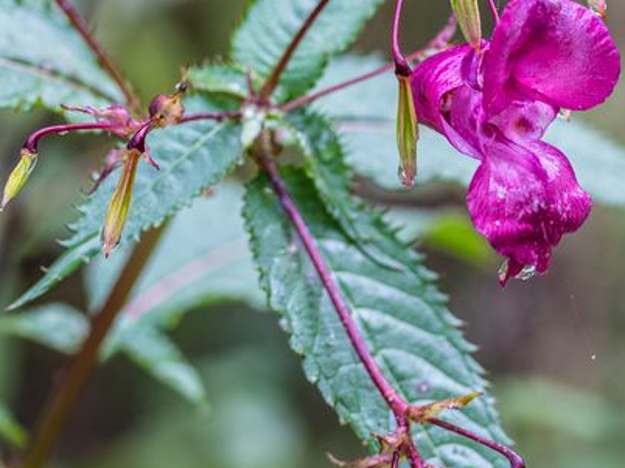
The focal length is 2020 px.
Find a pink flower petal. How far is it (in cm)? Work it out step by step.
Position in the image: (526, 202)
Edge pixels: (520, 143), (534, 271)
Size in pixels = √((534 − 520)² + (271 − 143)²) = 129 px
Physical size ≈ 1.7 cm
Distance = focal length × physical size / size in pixels = 2020 × 1.7 / 129 = 26.6 cm
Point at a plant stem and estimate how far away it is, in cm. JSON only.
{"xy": [53, 429], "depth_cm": 32.0}
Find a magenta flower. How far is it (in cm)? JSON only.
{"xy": [516, 118], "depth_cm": 26.9}
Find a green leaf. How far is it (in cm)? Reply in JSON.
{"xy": [387, 335], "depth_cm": 27.5}
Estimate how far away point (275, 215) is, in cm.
28.1
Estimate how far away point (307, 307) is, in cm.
27.2
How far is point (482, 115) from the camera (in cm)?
26.5
